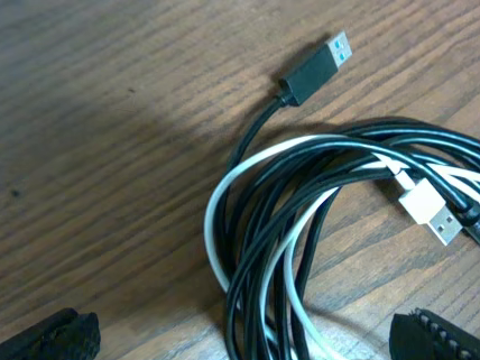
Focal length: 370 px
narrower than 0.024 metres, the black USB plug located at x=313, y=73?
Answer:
yes
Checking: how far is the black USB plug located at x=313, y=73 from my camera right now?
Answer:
6.3 inches
